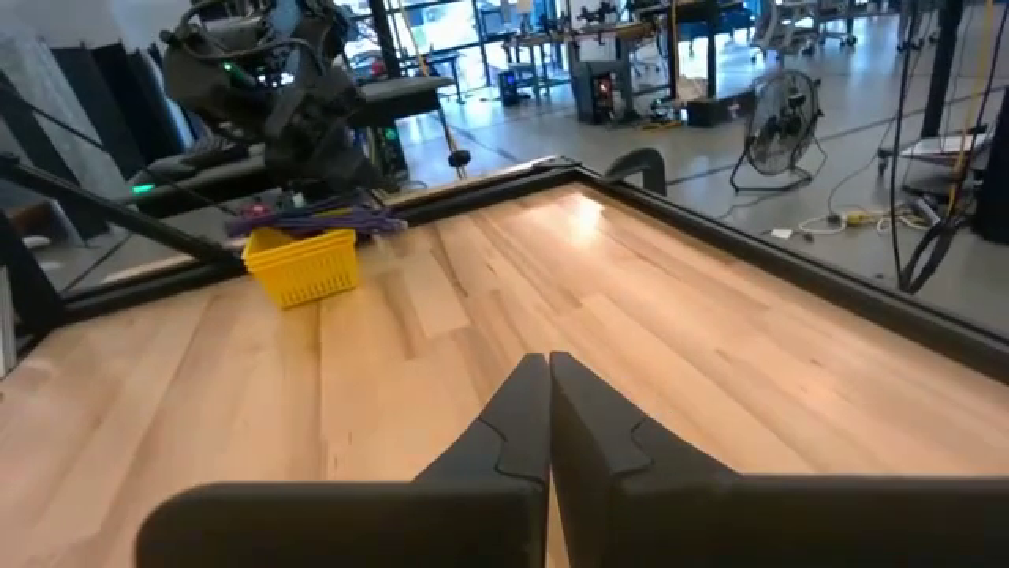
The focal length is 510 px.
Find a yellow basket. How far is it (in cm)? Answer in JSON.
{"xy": [305, 264], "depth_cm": 53.6}
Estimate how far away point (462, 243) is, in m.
0.637
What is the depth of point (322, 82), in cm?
53.4
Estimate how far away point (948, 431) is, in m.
0.269
